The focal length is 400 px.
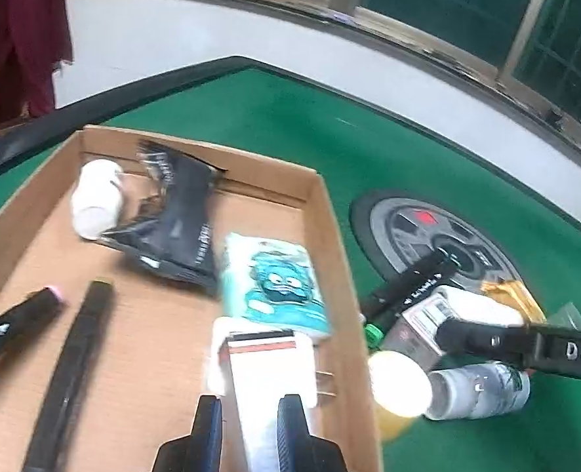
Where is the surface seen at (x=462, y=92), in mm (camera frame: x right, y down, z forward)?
(585, -504, 1217)

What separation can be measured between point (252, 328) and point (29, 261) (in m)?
0.14

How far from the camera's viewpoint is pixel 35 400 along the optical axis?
143mm

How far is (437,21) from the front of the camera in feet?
4.00

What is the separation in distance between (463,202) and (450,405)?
36.3 centimetres

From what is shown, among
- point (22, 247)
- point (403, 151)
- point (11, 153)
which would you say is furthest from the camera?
point (403, 151)

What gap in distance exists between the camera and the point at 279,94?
61.8 centimetres

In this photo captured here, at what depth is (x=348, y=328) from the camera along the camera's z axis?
20.7cm

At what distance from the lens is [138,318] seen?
0.20 metres

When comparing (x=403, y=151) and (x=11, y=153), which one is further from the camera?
(x=403, y=151)

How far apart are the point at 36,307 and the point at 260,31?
54.03 inches

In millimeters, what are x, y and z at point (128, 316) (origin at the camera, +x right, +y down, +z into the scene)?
(-86, 41, 198)

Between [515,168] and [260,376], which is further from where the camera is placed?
[515,168]

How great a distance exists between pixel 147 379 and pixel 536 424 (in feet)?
0.88

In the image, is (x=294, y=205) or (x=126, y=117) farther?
(x=126, y=117)

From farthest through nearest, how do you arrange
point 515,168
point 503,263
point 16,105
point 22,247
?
point 515,168
point 16,105
point 503,263
point 22,247

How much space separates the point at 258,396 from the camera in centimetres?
13.1

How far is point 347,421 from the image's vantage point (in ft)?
0.56

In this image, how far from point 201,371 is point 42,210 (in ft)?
0.52

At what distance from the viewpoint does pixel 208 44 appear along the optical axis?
1357 millimetres

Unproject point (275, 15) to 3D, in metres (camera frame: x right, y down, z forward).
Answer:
(-0.031, -0.782, 1.263)

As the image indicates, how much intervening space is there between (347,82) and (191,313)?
4.175ft

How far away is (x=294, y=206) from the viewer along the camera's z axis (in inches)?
13.26
